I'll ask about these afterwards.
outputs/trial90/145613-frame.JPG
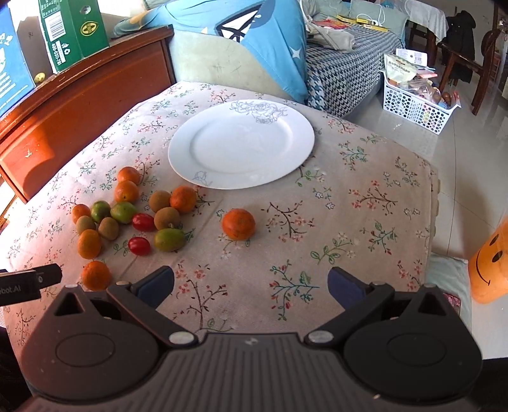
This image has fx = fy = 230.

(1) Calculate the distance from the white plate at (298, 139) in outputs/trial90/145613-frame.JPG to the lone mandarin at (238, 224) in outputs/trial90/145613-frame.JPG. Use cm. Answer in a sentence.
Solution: The real-world distance between the white plate at (298, 139) in outputs/trial90/145613-frame.JPG and the lone mandarin at (238, 224) in outputs/trial90/145613-frame.JPG is approximately 15.7 centimetres.
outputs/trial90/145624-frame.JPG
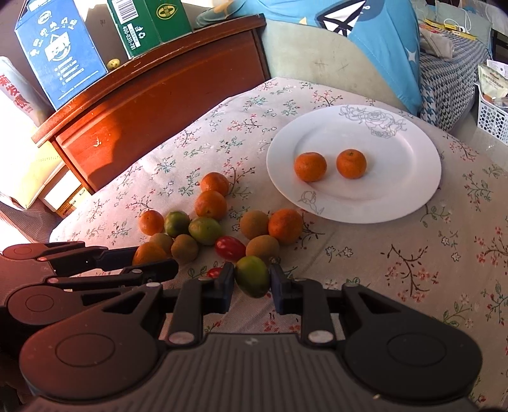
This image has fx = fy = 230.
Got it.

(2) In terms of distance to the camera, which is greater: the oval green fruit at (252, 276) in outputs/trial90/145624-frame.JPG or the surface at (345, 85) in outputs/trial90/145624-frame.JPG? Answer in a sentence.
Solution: For the oval green fruit at (252, 276) in outputs/trial90/145624-frame.JPG versus the surface at (345, 85) in outputs/trial90/145624-frame.JPG, the deeper object is the surface at (345, 85) in outputs/trial90/145624-frame.JPG.
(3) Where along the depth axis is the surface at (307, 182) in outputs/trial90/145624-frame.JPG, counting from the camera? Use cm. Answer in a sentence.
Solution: The surface at (307, 182) in outputs/trial90/145624-frame.JPG is at a depth of 23.8 centimetres.
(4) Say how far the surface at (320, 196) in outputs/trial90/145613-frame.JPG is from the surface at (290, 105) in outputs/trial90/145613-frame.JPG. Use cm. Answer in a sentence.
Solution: The straight-line distance between the surface at (320, 196) in outputs/trial90/145613-frame.JPG and the surface at (290, 105) in outputs/trial90/145613-frame.JPG is 19.3 centimetres.
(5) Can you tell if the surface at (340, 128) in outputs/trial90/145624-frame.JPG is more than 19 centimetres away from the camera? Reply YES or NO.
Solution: YES
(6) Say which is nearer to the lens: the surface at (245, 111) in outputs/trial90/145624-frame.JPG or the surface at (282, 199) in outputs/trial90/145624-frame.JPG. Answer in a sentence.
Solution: The surface at (245, 111) in outputs/trial90/145624-frame.JPG and the surface at (282, 199) in outputs/trial90/145624-frame.JPG differ in depth, and the closer of them is the surface at (282, 199) in outputs/trial90/145624-frame.JPG.
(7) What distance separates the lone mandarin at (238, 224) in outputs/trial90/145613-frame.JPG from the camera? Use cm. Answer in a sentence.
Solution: The lone mandarin at (238, 224) in outputs/trial90/145613-frame.JPG appears at a camera distance of 21.9 centimetres.
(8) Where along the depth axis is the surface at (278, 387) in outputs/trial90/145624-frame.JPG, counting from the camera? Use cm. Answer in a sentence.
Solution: The camera depth at the surface at (278, 387) in outputs/trial90/145624-frame.JPG is 4.0 centimetres.
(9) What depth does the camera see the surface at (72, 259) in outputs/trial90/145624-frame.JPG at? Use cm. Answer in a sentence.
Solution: In camera coordinates, the surface at (72, 259) in outputs/trial90/145624-frame.JPG has a depth of 15.0 centimetres.
